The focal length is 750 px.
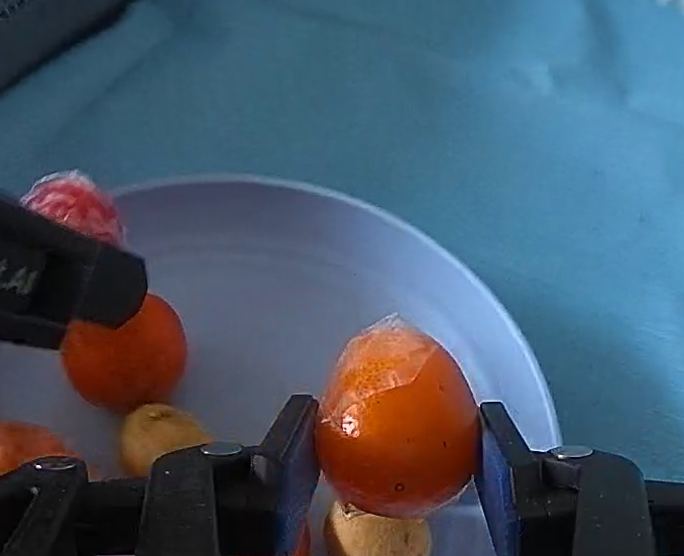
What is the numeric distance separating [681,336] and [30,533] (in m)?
0.228

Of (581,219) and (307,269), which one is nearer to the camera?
(307,269)

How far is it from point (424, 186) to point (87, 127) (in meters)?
0.149

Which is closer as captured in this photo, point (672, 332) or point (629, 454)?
point (629, 454)

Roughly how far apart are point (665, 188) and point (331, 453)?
218 mm

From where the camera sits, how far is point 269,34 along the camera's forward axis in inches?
14.08

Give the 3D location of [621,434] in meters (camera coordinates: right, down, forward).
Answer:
(0.087, 0.050, 0.223)

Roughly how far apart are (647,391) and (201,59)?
24.6 centimetres

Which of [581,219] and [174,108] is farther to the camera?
[174,108]

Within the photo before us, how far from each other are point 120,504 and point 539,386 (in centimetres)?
13.7

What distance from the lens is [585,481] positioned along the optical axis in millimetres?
89

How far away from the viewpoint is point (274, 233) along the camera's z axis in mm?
250

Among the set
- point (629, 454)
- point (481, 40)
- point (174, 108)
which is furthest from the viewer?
point (481, 40)

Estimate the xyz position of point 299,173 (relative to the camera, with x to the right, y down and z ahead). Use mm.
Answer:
(-17, -41, 295)

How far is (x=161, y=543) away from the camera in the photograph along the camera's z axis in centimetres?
7.6

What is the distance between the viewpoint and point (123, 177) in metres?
0.294

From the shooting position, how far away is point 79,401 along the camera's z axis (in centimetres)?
22.0

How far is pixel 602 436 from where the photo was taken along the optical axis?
8.78 inches

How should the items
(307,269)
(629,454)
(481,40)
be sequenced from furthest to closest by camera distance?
1. (481,40)
2. (307,269)
3. (629,454)

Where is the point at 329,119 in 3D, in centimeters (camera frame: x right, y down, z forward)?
(-0.6, -6.7, 31.4)

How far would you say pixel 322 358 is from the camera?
9.10 inches

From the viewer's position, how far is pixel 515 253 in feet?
0.884

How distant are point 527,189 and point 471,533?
14.8 cm
